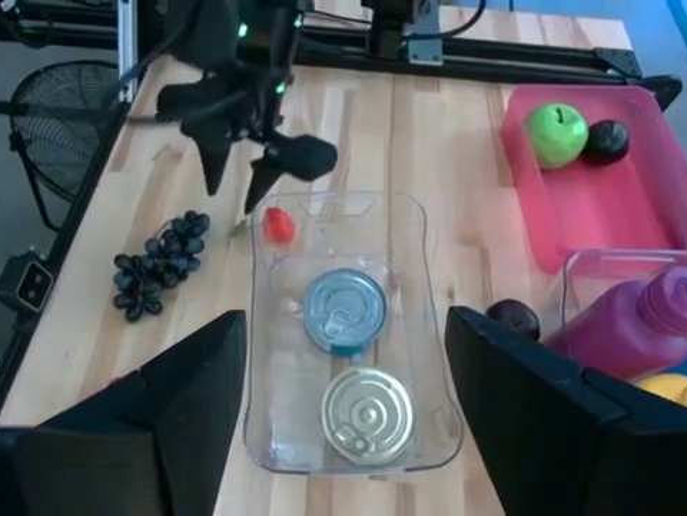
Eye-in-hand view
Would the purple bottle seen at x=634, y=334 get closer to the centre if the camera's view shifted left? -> no
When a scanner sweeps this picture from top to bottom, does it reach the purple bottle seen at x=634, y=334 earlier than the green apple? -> no
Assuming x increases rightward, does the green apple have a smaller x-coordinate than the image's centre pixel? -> no
